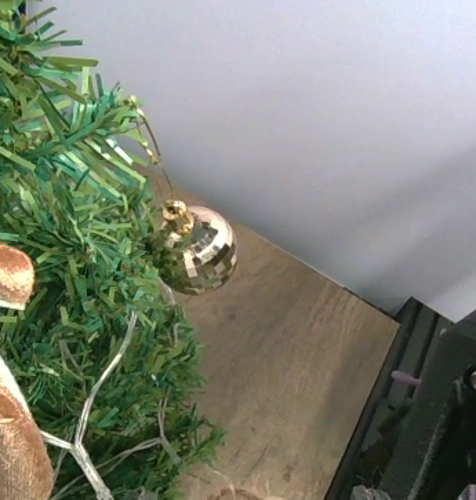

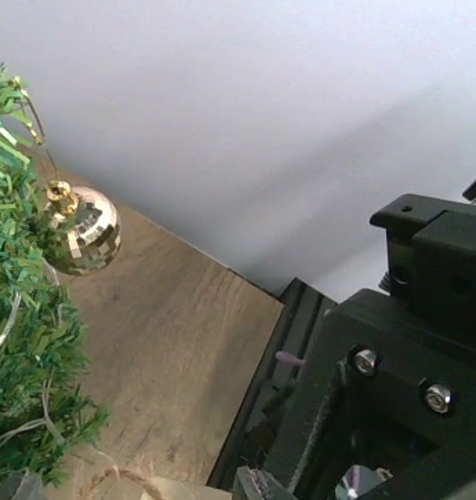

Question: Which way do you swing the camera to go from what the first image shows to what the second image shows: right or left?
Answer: Right.

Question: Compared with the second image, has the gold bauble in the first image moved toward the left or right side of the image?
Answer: Right.

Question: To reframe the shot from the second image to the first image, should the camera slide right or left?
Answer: Left.

